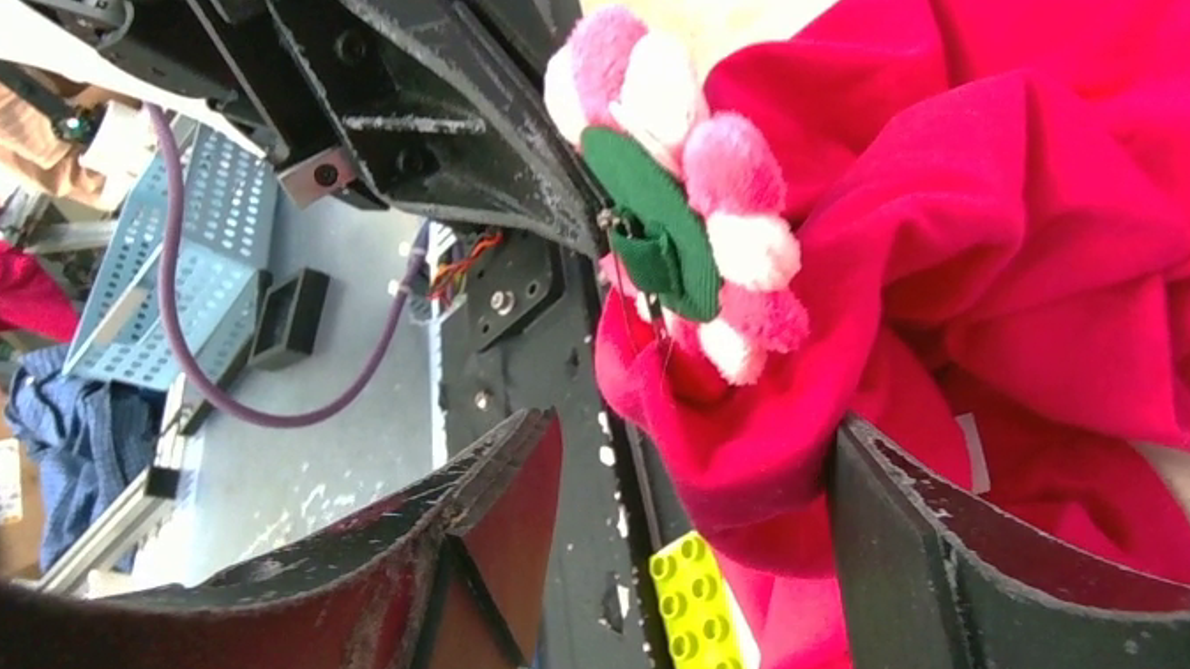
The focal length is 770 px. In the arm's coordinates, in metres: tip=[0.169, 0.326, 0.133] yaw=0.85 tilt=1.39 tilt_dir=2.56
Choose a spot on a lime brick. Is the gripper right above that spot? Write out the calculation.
Lime brick: at (707, 641)
Going straight down, the gripper lands at: (684, 424)
Offset right in the picture ≈ -0.097 m, ignoring height (the point only appears right of the landing spot because of the viewpoint)
Offset up in the picture ≈ -0.027 m
Picture right, in the arm's axes = (cos(yaw), sin(yaw)) = (cos(0.85), sin(0.85)) = (0.660, 0.751)
Picture up, in the arm's axes = (-sin(yaw), cos(yaw)) = (-0.751, 0.660)
Move = offset right · picture right + offset up · picture up = -0.097 · (0.660, 0.751) + (-0.027) · (-0.751, 0.660) = (-0.044, -0.091) m
Target = tip + move = (0.169, 0.326) + (-0.044, -0.091) = (0.125, 0.235) m
Length of the move = √((-0.044)² + (-0.091)²) = 0.101 m
Lined up (within 0.02 m)? 0.101 ≥ 0.02, so no
